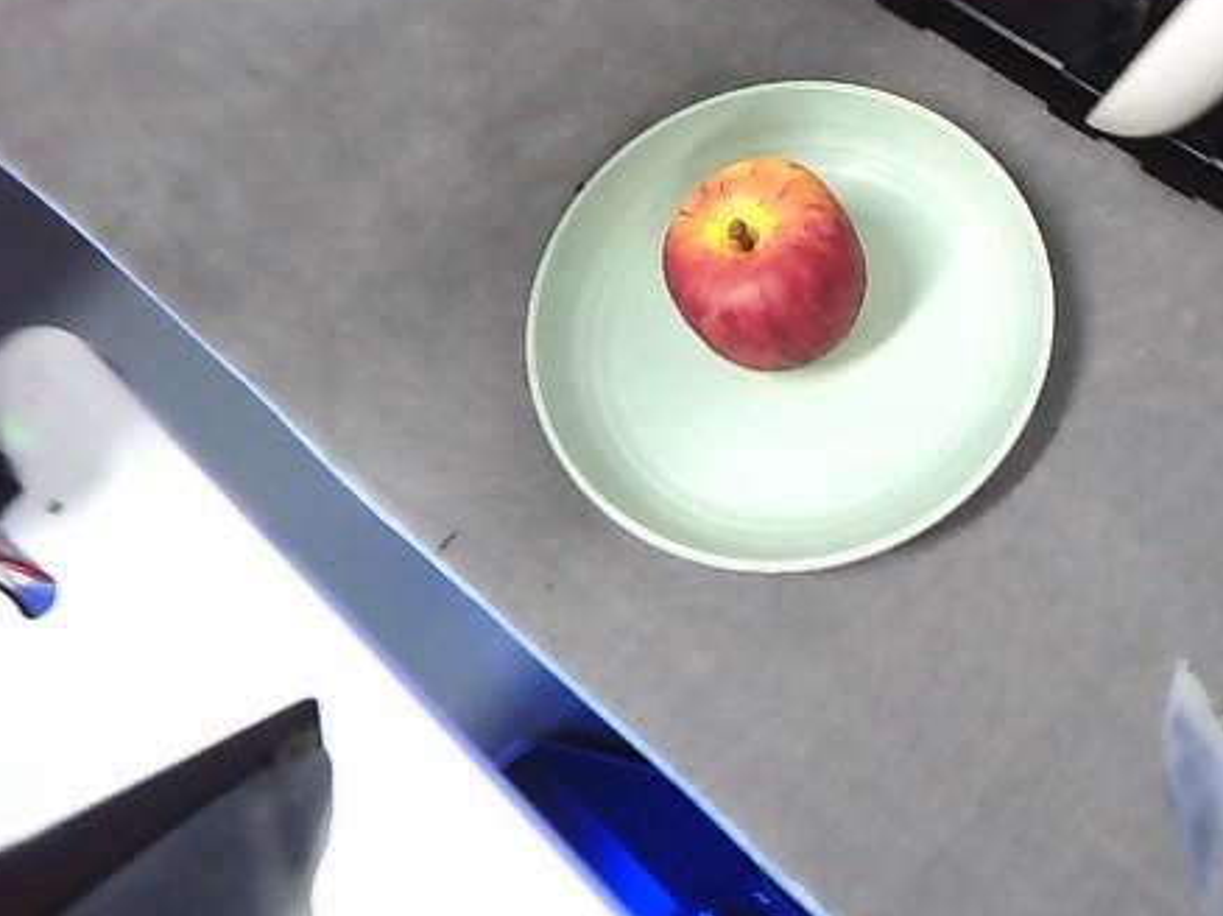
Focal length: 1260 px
<question>Which would be harder to squeeze onto a nearly full shelf, the apple or the green plate near x=822, y=464?
A) the green plate B) the apple</question>
<answer>A</answer>
<question>Which would hide a smaller part of the camera image when carried close to the lens, the green plate near x=822, y=464 or the apple?
A) the green plate B) the apple</question>
<answer>B</answer>
<question>When adding a border on one side to centre the green plate near x=822, y=464, which side gets the border, left or right?
A) right B) left</question>
<answer>A</answer>
